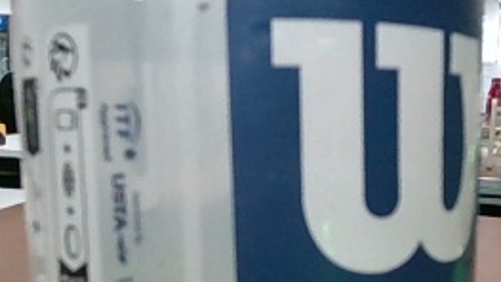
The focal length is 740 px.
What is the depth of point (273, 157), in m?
0.09
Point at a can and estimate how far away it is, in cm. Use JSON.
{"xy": [246, 14], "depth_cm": 8.2}
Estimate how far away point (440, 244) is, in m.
0.10
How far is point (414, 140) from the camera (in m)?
0.09
